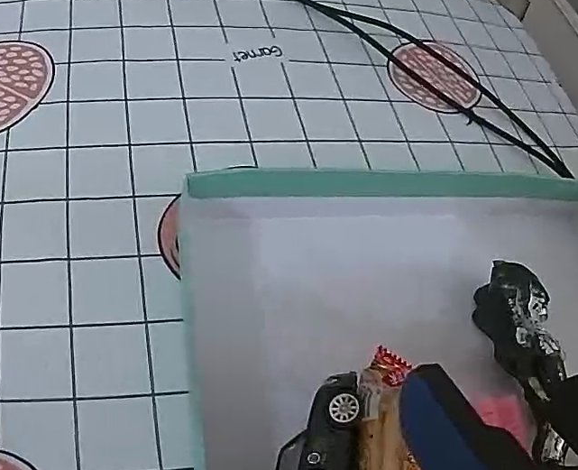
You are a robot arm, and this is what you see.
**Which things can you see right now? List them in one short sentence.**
I can see a white tray with a teal rim, a black toy car, a wrapped snack, a crumpled black wrapper, something pink, a black cable and a patterned tablecloth.

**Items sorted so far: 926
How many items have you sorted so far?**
926 items

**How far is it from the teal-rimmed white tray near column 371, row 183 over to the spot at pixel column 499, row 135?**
12.7cm

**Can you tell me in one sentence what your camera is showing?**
It shows a teal-edged white box holding a toy car and some wrapped or crumpled items, set on a white grid-patterned cloth with pinkish-red fruit designs.

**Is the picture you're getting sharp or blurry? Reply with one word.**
Blurry

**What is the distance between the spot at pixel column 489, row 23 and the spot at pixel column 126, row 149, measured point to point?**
29.6cm

